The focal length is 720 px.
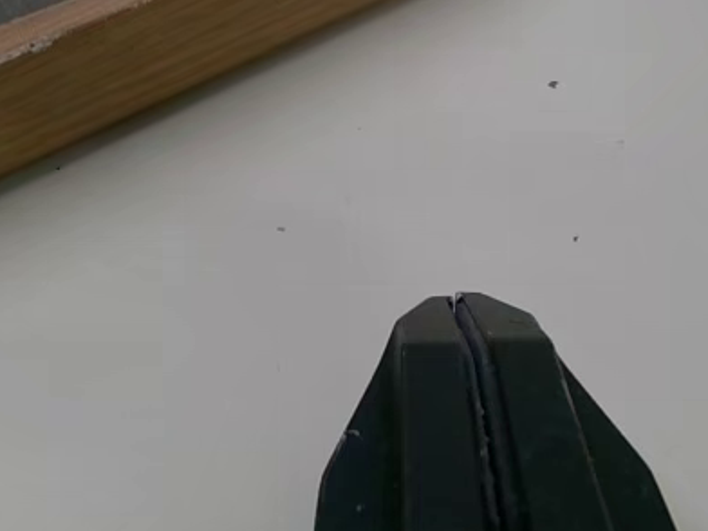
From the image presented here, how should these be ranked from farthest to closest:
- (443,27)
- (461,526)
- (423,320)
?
(443,27) > (423,320) > (461,526)

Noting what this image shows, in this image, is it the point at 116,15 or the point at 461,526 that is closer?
the point at 461,526

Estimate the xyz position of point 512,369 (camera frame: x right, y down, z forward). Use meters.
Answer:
(0.016, 0.010, 0.071)

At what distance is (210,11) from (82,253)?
0.06 metres

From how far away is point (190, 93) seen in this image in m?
0.16

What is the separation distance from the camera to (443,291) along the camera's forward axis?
125mm

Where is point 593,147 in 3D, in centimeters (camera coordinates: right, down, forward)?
(5.1, -2.5, 14.8)

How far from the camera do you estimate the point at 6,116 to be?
0.14m

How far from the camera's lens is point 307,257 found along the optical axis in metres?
0.13

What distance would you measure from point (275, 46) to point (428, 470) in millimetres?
130

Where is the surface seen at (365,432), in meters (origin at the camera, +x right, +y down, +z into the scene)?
(0.001, 0.017, 0.071)

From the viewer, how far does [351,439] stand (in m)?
0.07

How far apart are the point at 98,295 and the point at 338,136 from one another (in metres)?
0.06

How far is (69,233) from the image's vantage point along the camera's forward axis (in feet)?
0.45

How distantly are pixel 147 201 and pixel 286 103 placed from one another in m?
0.04

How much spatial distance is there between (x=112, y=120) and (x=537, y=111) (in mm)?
92

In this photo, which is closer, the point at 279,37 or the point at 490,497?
the point at 490,497

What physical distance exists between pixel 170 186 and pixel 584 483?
0.352ft

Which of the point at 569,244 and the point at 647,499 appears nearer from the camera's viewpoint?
the point at 647,499

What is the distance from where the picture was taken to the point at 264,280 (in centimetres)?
12.9

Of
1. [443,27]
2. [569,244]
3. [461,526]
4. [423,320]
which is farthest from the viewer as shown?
[443,27]

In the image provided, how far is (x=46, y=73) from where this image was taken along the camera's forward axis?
0.453 ft

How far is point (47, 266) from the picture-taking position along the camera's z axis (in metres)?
0.13
